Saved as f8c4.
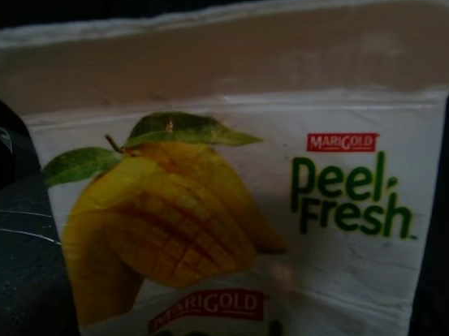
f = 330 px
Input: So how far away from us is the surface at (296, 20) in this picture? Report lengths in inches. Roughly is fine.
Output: about 2 in
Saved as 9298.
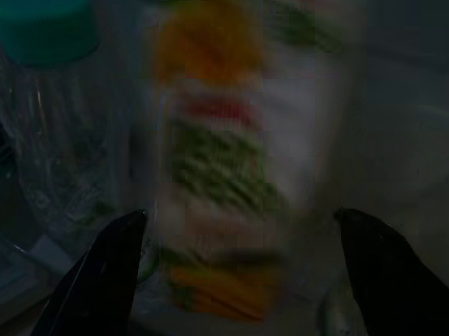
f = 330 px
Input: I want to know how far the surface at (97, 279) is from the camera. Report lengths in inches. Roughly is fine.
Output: about 3 in
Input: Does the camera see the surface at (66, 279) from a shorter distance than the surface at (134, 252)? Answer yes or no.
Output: yes
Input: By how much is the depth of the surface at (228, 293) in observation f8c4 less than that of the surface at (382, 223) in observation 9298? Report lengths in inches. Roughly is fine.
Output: 1 in
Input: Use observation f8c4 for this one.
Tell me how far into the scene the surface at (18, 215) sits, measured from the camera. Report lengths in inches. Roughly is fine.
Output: about 5 in
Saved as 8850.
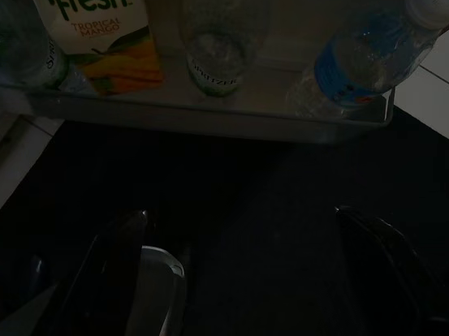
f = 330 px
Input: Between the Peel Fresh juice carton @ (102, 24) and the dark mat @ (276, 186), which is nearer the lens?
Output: the Peel Fresh juice carton
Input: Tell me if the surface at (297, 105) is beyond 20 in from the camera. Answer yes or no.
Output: no
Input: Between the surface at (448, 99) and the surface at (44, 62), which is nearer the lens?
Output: the surface at (44, 62)
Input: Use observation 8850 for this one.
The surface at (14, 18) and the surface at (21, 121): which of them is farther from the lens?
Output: the surface at (21, 121)
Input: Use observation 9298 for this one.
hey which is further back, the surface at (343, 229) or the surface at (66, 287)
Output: the surface at (343, 229)
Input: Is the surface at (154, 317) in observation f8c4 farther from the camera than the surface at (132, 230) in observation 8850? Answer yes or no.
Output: no
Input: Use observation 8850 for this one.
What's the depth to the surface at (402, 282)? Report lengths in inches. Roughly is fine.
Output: about 3 in
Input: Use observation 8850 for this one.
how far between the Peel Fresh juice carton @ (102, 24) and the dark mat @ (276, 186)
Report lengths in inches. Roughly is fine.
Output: about 19 in
